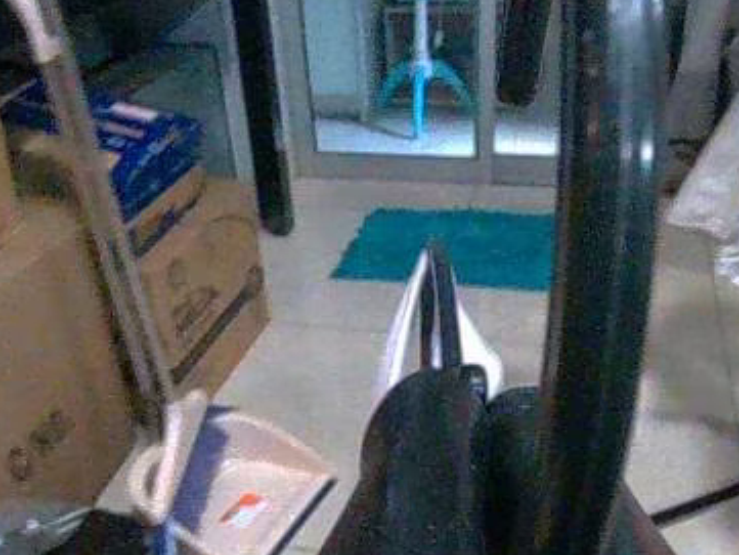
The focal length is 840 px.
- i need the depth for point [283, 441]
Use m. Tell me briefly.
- It's about 1.23 meters away.
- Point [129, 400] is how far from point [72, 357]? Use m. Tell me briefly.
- Around 0.17 meters.
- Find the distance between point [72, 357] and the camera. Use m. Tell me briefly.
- Depth: 1.11 meters.
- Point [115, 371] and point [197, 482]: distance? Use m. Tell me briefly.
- Roughly 0.20 meters.
